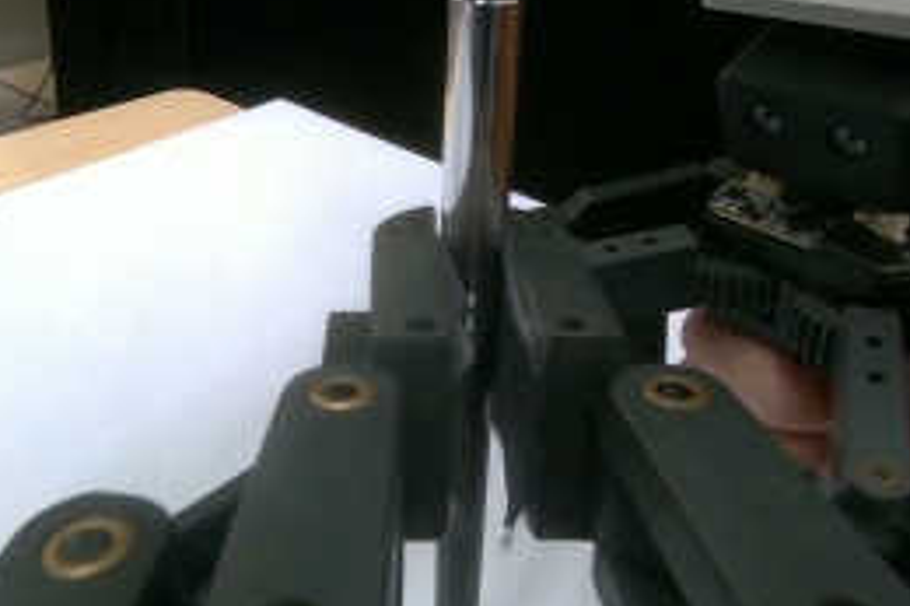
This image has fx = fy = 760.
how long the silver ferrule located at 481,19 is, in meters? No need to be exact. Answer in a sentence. The estimated length of the silver ferrule located at 481,19 is 0.04 m.
